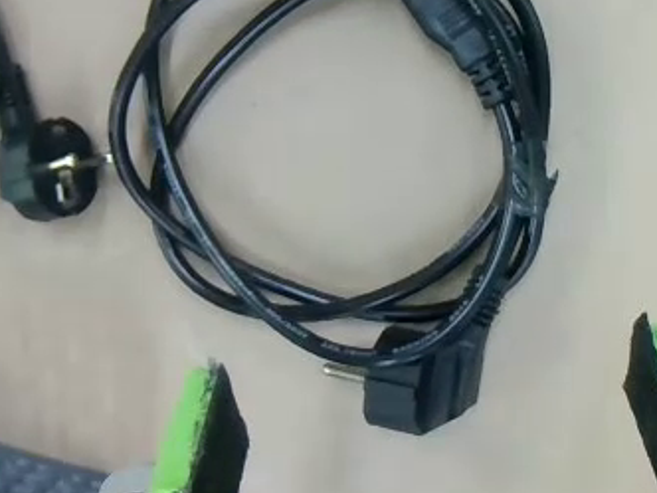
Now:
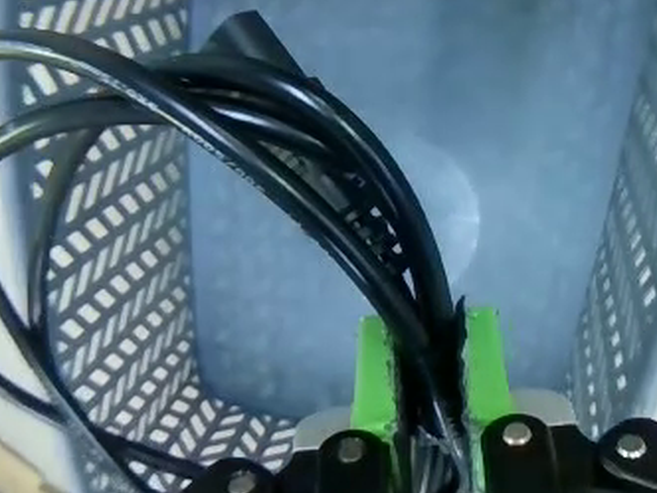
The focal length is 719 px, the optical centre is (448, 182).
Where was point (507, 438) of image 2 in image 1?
on the gripper
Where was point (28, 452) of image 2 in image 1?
out of view
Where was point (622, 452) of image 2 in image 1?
on the gripper
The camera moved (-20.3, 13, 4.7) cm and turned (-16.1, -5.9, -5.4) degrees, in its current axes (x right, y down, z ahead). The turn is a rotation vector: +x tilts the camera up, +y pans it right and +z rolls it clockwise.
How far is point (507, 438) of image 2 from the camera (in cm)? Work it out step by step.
Match in image 1: it moves with the camera, so can't triangulate
Estimated depth ~ 10.4 cm
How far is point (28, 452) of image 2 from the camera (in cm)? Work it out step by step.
Match in image 1: out of view, so can't triangulate
Estimated depth ~ 180.7 cm
